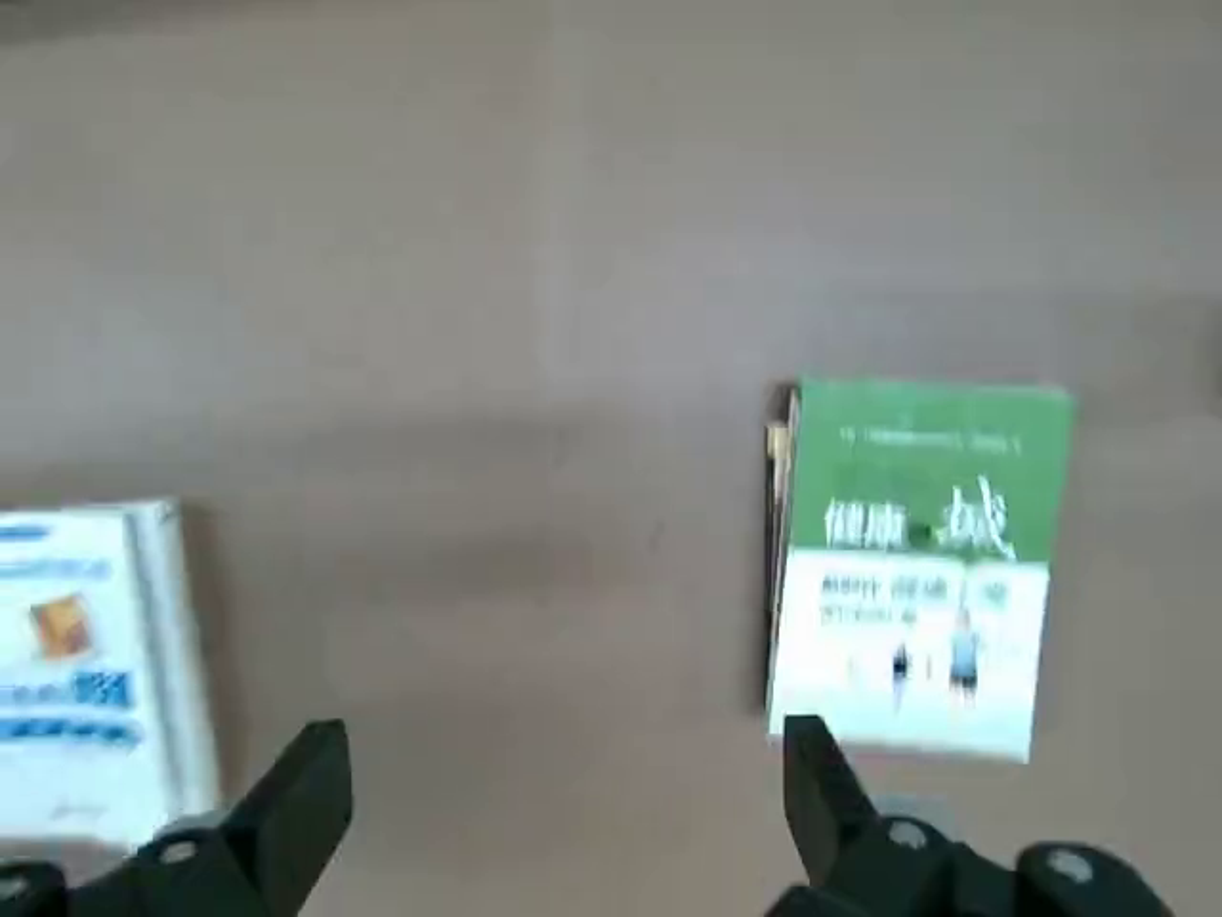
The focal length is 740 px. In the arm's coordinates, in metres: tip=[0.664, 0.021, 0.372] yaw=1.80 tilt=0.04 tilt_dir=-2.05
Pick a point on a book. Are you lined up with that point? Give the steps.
Book: pixel (913, 491)
Going straight down, the gripper lands at: (619, 493)
Offset right in the picture: about 0.189 m
Offset up in the picture: about 0.005 m
Picture right, in the arm's axes = (cos(yaw), sin(yaw)) = (cos(1.80), sin(1.80)) = (-0.227, 0.974)
Picture up, in the arm's axes = (-sin(yaw), cos(yaw)) = (-0.974, -0.227)
Move = offset right * picture right + offset up * picture up = 0.189 * (-0.227, 0.974) + 0.005 * (-0.974, -0.227) = (-0.048, 0.183) m
Target = tip + move = (0.664, 0.021) + (-0.048, 0.183) = (0.616, 0.204) m
Length of the move = sqrt((-0.048)^2 + 0.183^2) = 0.189 m
Lined up (within 0.02 m)? 0.189 >= 0.02, so no
